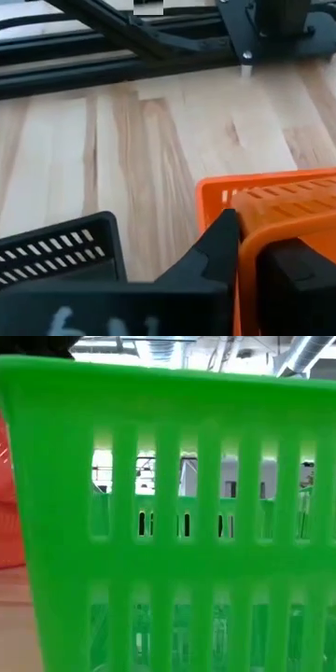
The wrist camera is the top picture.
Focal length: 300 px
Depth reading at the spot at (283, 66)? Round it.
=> 13in
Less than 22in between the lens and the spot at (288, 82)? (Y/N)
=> Y
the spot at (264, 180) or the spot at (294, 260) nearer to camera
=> The spot at (294, 260)
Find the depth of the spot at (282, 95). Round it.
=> 13in
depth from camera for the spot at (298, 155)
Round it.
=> 11in
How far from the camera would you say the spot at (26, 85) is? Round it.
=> 14in
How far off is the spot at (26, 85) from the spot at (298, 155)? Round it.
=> 12in
